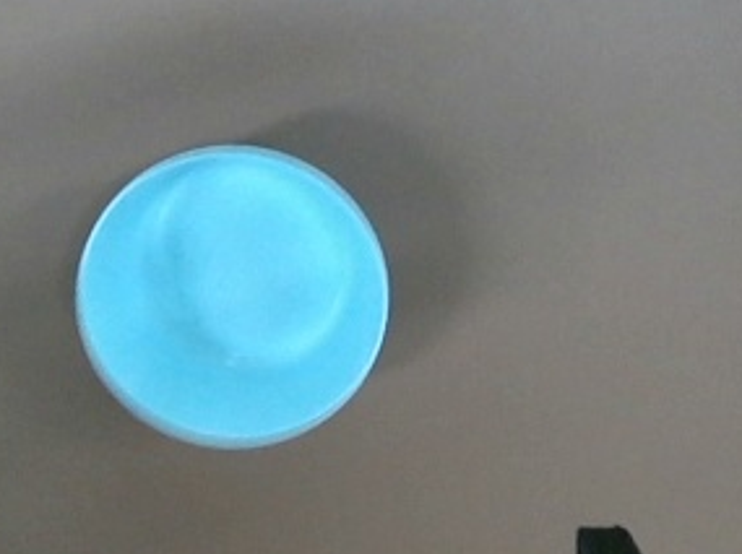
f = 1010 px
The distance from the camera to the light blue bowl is 17.0 inches.
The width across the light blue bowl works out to 4.8 inches.
